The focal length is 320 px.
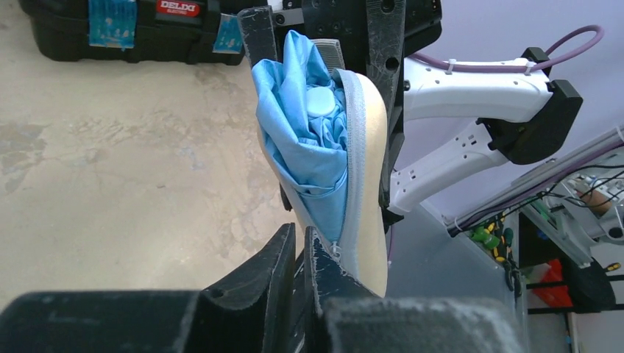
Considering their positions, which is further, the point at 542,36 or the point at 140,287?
the point at 542,36

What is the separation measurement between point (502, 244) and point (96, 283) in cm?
99.1

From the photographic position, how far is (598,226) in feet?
2.33

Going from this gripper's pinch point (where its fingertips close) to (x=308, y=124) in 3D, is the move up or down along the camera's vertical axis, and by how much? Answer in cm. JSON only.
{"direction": "up", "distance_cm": 4.8}

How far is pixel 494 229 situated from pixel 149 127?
3.133 ft

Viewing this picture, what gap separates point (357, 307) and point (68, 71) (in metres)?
0.69

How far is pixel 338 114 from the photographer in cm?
14.6

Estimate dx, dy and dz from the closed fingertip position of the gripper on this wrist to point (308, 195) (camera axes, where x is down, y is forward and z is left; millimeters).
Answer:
(-16, 2, -4)

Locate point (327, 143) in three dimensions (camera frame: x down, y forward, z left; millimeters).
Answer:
(-15, 140, -5)

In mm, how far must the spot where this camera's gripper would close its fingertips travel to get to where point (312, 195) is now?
17

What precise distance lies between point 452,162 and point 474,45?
327 millimetres

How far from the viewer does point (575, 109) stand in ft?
1.17

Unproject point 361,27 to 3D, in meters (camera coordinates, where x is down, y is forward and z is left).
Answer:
(-0.094, 0.197, -0.029)

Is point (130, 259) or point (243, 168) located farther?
point (243, 168)

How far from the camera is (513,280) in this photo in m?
0.88

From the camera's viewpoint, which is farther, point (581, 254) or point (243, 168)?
point (581, 254)

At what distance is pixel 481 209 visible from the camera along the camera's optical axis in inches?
31.80

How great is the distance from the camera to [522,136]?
0.39m

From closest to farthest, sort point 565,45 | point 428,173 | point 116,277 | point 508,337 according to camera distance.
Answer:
point 508,337 < point 116,277 < point 428,173 < point 565,45

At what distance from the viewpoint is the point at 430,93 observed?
33.9 cm

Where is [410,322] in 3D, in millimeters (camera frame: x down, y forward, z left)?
(15, 32, -10)

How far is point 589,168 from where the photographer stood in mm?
662

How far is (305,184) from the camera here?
0.479 ft

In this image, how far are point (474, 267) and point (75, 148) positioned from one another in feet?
3.00

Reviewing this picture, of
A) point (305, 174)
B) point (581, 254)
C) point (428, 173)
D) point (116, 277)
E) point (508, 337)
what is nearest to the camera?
point (508, 337)

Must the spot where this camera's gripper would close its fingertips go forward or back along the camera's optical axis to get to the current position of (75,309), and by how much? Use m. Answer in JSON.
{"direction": "back", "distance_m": 0.116}

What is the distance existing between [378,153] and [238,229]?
446 millimetres
